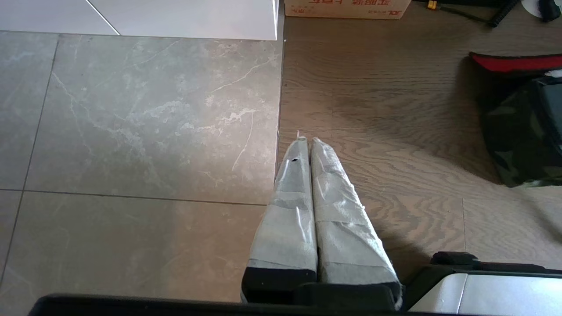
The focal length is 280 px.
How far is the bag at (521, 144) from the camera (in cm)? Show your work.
Real size: about 21.1 cm
Opposite edges: (521, 86), (521, 185)
Apparent size = 185 - 86 = 99 px
Depth = focal length * real size / apparent size = 280 * 21.1 / 99 = 59.7 cm
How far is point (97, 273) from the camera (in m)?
0.65
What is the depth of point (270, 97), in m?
0.73
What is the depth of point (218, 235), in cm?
65.2
